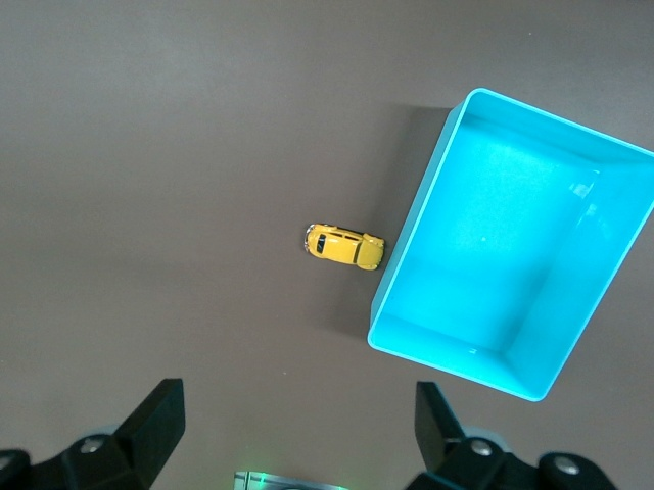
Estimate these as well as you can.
[INFO] in-hand camera vertical offset from the tool axis to the yellow beetle car: Up 22 mm
[INFO] TCP advance needed to reach the yellow beetle car: 374 mm
[INFO] L/R of the yellow beetle car w.r.t. gripper: Right
